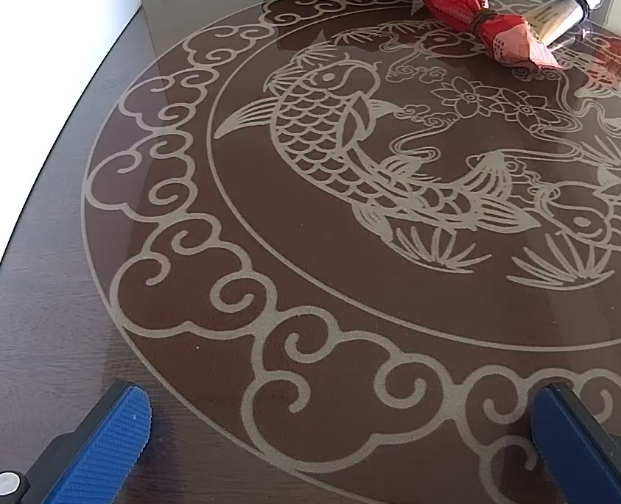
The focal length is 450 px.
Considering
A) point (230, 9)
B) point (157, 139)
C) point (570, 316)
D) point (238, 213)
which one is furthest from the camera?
point (230, 9)

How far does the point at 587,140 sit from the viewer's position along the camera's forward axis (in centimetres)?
17.3

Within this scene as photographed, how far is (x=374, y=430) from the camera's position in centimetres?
10.8

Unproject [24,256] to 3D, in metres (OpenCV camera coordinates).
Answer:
(-0.108, 0.001, 0.148)

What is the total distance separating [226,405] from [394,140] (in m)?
0.117

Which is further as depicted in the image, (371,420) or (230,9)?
(230,9)

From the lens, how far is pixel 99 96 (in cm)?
20.9

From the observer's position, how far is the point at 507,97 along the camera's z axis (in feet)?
0.628

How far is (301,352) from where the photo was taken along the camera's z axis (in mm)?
122

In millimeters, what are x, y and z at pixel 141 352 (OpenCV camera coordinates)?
(-49, 29, 124)

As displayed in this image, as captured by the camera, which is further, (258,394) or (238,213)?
(238,213)

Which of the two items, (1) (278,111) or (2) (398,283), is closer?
(2) (398,283)

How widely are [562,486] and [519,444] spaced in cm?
2.1

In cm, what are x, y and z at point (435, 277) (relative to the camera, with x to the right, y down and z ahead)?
(3.8, 0.8, 13.5)

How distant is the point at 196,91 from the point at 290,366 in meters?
0.143

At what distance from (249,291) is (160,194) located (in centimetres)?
5.7

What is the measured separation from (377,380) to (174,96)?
0.160 m

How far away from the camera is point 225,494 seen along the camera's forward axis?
10.0 centimetres

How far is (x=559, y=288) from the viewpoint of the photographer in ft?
0.423

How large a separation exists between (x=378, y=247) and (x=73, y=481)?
10.8cm

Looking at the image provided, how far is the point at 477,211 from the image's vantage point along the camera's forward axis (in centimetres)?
15.0

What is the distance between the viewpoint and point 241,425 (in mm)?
110

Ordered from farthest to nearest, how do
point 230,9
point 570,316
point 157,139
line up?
point 230,9
point 157,139
point 570,316
